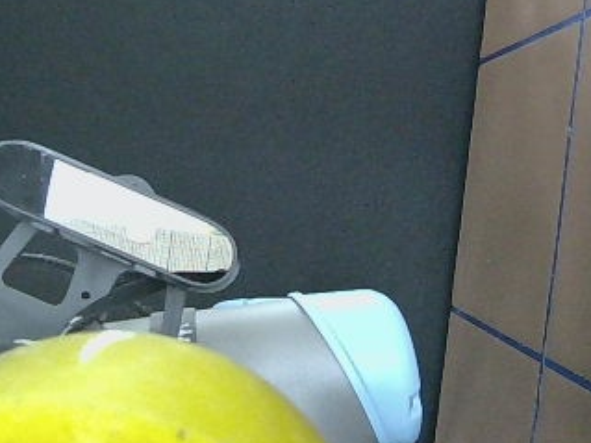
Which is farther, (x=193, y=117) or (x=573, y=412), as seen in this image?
(x=193, y=117)

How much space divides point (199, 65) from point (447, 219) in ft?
1.54

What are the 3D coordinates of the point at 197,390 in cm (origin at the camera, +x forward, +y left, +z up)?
(14.8, 1.7, -2.9)

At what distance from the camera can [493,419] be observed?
1.14m

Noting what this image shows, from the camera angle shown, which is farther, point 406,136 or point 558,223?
point 406,136

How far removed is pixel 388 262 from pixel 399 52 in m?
0.34

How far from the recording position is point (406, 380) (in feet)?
1.27

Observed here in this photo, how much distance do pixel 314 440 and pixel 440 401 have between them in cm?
125.9

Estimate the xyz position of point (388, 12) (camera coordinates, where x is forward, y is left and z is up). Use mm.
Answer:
(1370, -149, 337)

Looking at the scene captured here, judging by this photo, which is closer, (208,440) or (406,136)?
(208,440)

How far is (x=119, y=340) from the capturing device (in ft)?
0.54

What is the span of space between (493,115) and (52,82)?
2.255 feet

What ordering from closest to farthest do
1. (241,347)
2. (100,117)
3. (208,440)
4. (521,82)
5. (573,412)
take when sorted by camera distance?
1. (208,440)
2. (241,347)
3. (573,412)
4. (521,82)
5. (100,117)

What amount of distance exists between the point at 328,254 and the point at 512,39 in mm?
436

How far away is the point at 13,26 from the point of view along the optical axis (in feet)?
4.39

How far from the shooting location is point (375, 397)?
375 millimetres

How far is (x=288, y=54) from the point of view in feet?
4.48

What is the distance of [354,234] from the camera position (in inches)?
54.54

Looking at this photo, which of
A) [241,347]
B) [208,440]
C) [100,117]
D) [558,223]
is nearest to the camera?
[208,440]

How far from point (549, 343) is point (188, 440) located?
0.91 metres

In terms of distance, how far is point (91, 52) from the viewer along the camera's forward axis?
53.10 inches

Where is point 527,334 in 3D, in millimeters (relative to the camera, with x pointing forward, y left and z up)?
(1055, -280, -136)

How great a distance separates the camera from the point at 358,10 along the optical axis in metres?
1.37
